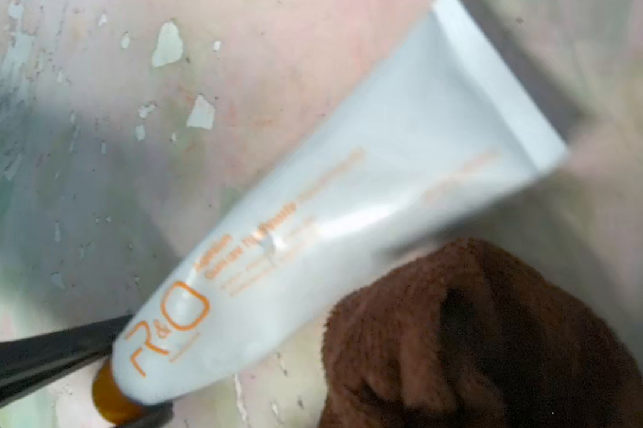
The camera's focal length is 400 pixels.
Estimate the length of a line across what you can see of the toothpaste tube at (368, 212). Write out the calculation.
Physical size ≈ 12.6 cm
Opposite edges: (201, 387), (508, 68)
Size in pixels = sqrt((508 - 201)^2 + (387 - 68)^2) = 443 px
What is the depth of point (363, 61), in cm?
12.0
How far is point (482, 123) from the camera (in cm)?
8.5
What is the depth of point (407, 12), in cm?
11.3
